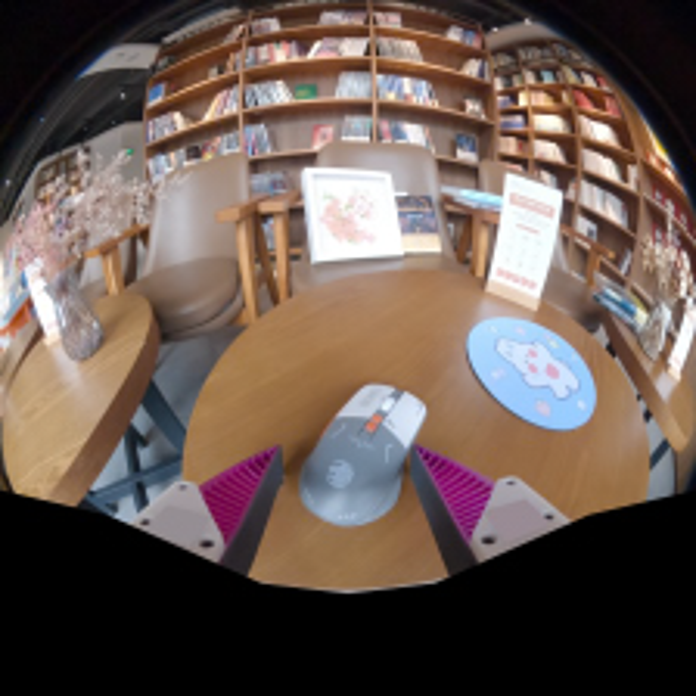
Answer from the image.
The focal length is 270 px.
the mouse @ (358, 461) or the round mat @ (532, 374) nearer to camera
the mouse
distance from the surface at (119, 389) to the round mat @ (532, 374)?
19.6 in
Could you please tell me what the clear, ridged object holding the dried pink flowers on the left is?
A glass vase
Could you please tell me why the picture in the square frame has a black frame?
Actually, the frame around that picture is white, not black.
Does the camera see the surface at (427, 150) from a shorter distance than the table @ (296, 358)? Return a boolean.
false
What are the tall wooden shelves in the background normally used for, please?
They are normally used for storing and displaying books.
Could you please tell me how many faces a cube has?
A cube has six faces.
